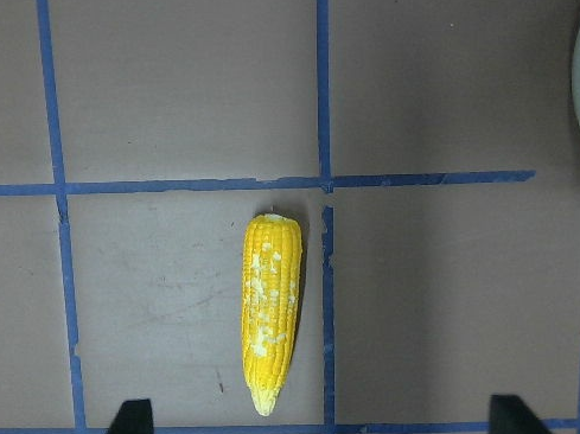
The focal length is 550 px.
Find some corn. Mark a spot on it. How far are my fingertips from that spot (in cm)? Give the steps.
Where the fingertips would meet: pixel (316, 409), depth ≈ 16.0 cm
Corn: pixel (274, 237), depth ≈ 44.9 cm
Forward = object depth - fingertip depth = 44.9 - 16.0 = 28.9 cm
Right of the fingertips ≈ -1.3 cm
Down from the fingertips ≈ -3.6 cm
Total distance = sqrt(forward^2 + right^2 + down^2) = sqrt(28.9^2 + (-1.3)^2 + (-3.6)^2) = 29.2 cm
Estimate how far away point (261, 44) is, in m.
0.463
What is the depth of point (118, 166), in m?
0.482
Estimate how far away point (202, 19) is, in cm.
46.0
